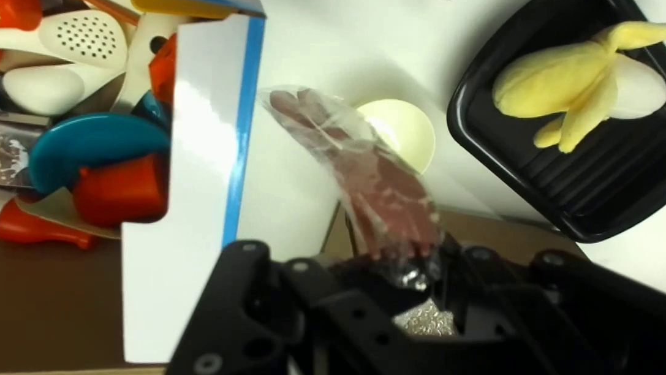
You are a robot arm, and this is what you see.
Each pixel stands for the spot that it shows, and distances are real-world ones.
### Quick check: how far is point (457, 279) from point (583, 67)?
26.2 centimeters

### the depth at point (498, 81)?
34.2 centimeters

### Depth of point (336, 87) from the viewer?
35.3 centimeters

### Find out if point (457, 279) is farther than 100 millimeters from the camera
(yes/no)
yes

